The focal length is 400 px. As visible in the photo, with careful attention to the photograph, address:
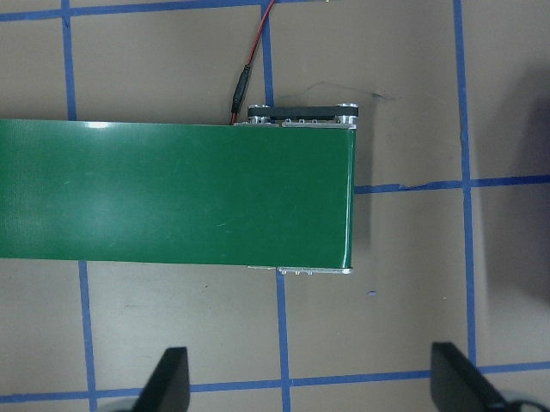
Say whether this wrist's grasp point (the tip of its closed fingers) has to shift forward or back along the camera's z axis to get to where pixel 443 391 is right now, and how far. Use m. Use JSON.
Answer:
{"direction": "back", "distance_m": 0.025}

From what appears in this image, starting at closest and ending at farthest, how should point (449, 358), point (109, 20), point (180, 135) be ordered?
point (449, 358) → point (180, 135) → point (109, 20)

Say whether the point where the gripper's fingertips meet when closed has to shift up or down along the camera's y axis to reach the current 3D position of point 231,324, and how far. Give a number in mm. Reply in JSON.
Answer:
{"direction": "down", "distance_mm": 95}

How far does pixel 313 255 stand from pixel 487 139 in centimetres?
27.4

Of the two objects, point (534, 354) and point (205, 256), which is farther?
point (534, 354)

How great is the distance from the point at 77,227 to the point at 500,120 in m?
0.516

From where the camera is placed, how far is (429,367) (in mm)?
512

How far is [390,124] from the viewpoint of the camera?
497mm

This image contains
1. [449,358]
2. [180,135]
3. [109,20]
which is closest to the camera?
[449,358]

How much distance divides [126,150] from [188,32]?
175mm

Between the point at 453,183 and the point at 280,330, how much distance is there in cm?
28.7

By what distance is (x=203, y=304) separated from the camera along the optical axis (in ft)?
1.651

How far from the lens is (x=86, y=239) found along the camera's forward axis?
424mm

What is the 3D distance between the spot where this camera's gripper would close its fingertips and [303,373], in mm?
385

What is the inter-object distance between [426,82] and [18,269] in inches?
22.12

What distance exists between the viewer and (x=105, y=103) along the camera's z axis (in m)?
0.488

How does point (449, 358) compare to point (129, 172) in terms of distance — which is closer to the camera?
point (449, 358)

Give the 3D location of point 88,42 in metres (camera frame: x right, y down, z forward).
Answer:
(-0.235, -0.198, 0.486)

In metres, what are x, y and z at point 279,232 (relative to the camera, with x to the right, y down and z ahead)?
(-0.001, 0.031, 0.427)

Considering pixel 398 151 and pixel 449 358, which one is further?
pixel 398 151

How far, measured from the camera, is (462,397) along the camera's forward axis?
12.0 centimetres

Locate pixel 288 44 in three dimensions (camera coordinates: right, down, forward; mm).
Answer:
(10, -197, 490)

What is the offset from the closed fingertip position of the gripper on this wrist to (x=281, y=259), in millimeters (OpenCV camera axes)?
(-9, 0, 268)

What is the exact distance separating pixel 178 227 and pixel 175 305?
0.432 ft

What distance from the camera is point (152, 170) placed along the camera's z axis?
16.69 inches

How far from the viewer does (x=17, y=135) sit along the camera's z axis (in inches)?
16.58

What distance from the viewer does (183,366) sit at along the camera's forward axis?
0.455ft
